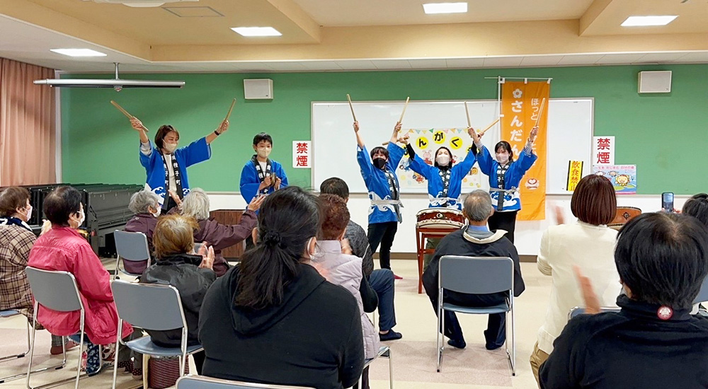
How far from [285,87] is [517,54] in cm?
293

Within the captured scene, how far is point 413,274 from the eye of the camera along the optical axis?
21.7ft

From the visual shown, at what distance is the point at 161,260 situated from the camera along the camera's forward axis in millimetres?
2781

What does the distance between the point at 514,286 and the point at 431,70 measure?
14.2 ft

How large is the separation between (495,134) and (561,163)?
865 millimetres

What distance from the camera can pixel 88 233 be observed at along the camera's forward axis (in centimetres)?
618

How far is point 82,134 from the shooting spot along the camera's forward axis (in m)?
7.97

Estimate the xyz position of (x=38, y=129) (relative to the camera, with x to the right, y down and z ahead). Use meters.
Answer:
(-4.03, -0.84, 7.48)

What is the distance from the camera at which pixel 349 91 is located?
7516 mm

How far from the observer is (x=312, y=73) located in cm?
755

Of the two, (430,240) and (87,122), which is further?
(87,122)

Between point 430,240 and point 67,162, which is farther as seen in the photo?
point 67,162

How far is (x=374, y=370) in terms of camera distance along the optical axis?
3.60m

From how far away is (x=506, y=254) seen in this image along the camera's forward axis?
11.7 feet

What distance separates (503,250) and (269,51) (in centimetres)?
429

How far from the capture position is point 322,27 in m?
6.70

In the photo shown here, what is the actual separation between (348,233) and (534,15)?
4.14 m

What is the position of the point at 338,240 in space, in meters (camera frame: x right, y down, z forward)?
(-0.07, 0.19, 2.44)

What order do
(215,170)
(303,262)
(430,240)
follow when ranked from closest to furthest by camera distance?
(303,262) → (430,240) → (215,170)

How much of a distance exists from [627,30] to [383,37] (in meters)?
2.57

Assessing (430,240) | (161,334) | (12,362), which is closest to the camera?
(161,334)

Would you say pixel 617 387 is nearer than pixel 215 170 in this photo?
Yes

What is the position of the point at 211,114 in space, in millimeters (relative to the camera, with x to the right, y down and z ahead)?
(-1883, -1051, 7719)
